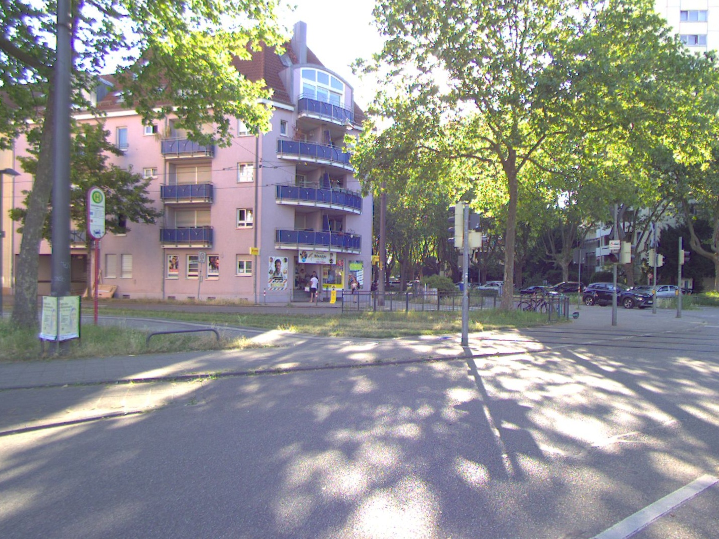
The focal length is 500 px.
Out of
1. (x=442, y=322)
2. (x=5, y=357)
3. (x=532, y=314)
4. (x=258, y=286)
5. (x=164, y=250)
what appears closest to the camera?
(x=5, y=357)

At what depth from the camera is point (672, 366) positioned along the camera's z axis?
9.00 meters

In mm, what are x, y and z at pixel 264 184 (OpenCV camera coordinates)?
(-5833, -5058, 31351)

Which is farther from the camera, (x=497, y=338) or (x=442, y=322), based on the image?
(x=442, y=322)

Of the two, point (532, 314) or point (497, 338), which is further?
point (532, 314)

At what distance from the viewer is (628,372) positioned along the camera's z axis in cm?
834

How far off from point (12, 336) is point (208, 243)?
69.6 ft

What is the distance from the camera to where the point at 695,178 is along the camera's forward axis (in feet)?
121

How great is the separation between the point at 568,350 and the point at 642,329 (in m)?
6.44

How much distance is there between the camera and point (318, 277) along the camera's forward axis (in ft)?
111

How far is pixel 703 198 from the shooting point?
3915cm

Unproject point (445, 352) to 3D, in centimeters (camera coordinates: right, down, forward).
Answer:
(181, 169, 1037)

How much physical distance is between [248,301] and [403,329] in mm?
15499

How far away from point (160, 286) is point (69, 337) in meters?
22.8

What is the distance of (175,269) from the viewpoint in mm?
33074

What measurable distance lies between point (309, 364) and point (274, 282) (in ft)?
75.9

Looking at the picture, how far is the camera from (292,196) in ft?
105

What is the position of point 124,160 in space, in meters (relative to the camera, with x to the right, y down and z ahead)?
(-15.60, -7.00, 34.41)

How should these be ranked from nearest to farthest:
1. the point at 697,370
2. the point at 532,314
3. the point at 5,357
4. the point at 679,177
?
the point at 697,370 → the point at 5,357 → the point at 532,314 → the point at 679,177

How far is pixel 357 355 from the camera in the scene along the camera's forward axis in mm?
10023

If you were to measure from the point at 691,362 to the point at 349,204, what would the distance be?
2702 cm

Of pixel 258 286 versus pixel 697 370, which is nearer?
pixel 697 370

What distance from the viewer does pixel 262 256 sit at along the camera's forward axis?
103 feet
